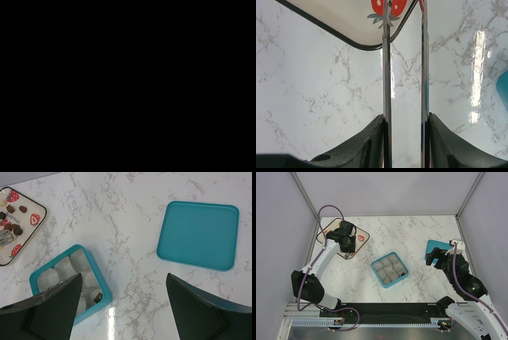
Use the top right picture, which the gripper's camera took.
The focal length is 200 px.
To center the gripper on the tray at x=343, y=4, go left or right? Left.
How far ahead of the fingertips, along the approach axis, is the tray at x=343, y=4 in centimetres? ~16.7 cm.
